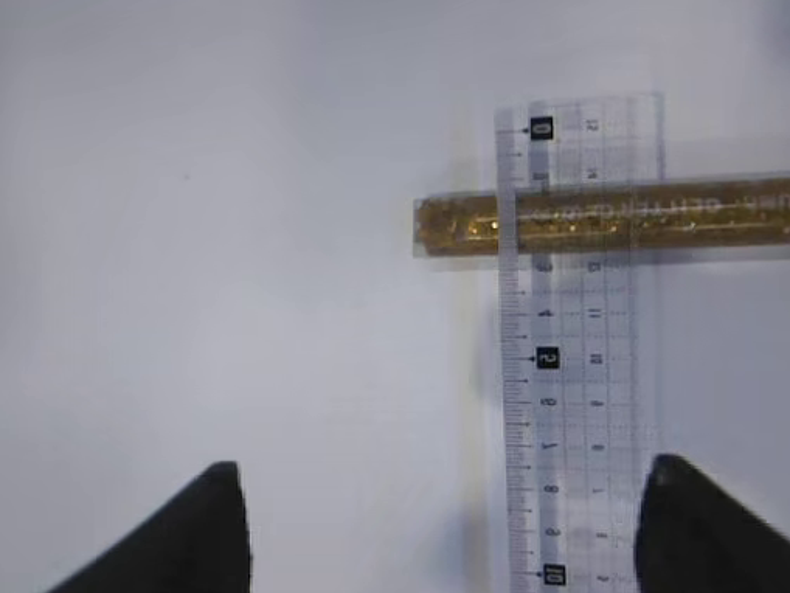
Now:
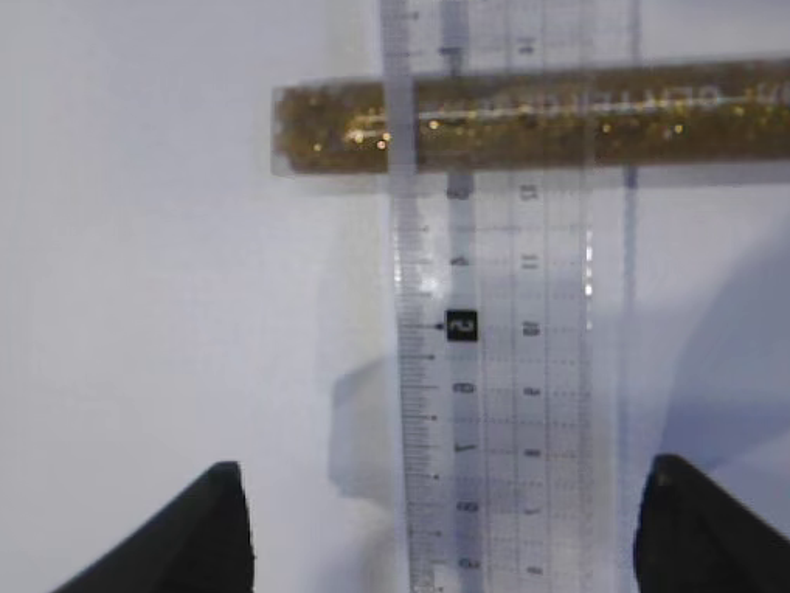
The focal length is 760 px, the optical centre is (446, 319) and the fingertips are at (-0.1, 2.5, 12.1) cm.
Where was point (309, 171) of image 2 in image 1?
[440, 254]
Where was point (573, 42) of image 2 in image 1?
[622, 170]
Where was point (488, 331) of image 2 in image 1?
[566, 361]
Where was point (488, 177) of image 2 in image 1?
[566, 257]
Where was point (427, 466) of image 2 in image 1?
[522, 460]
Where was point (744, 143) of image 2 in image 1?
[736, 234]
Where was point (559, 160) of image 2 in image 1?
[614, 246]
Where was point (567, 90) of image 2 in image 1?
[619, 200]
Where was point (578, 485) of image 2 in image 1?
[631, 469]
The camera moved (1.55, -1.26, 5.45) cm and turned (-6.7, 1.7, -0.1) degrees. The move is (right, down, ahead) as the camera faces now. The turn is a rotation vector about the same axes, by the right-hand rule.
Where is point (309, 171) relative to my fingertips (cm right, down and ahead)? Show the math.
In image 1: (440, 254)
Lens distortion: small
Corrected for the turn = (440, 254) rotated by (6.7, -1.7, 0.1) degrees = (417, 163)
Parallax in x = 417 − 309 = 108 px
Pixels from centre = 417 − 446 = -29 px
Depth = (focal length × move right − pixels from centre × move ahead) / parallax = (760 × 1.55 − (-29) × 5.45) / 108 = (1178 − (-158.05)) / 108 = 1336.05 / 108 = 12.4 cm
Right of the camera = (x − centre x) × depth / focal length = (309 − 446) × 12.4 / 760 = -2.2 cm
Down from the camera = (y − centre y) × depth / focal length = (171 − 319) × 12.4 / 760 = -2.4 cm
From the fingertips = (right, down, depth) − fingertips = (-2.2, -2.4, 12.4) − (-0.1, 2.5, 12.1) = (-2.1, -4.9, 0.3) cm
Is that point where the fingertips would close? no
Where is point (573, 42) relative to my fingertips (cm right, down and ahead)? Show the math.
In image 1: (622, 170)
Lens distortion: small
Corrected for the turn = (622, 170) rotated by (6.7, -1.7, 0.1) degrees = (604, 77)
Parallax in y = 77 − 42 = 35 px
Pixels from centre = 77 − 319 = -242 px
Depth = (focal length × move down − pixels from centre × move ahead) / parallax = (760 × (-1.26) − (-242) × 5.45) / 35 = (-957.6 − (-1318.9)) / 35 = 361.3 / 35 = 10.3 cm
Right of the camera = (x − centre x) × depth / focal length = (573 − 446) × 10.3 / 760 = 1.7 cm
Down from the camera = (y − centre y) × depth / focal length = (42 − 319) × 10.3 / 760 = -3.8 cm
From the fingertips = (right, down, depth) − fingertips = (1.7, -3.8, 10.3) − (-0.1, 2.5, 12.1) = (1.8, -6.3, -1.8) cm
Is that point where the fingertips would close? no
